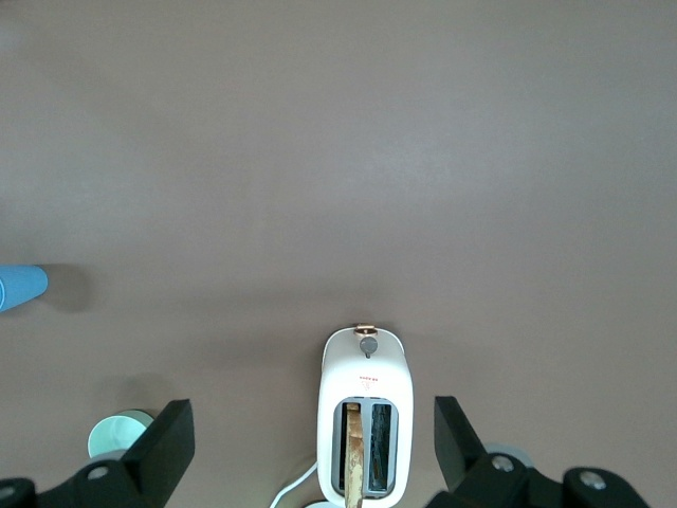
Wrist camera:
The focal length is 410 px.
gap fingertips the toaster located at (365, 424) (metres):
0.44
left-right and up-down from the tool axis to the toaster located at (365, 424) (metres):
right by 0.05, down by 0.22
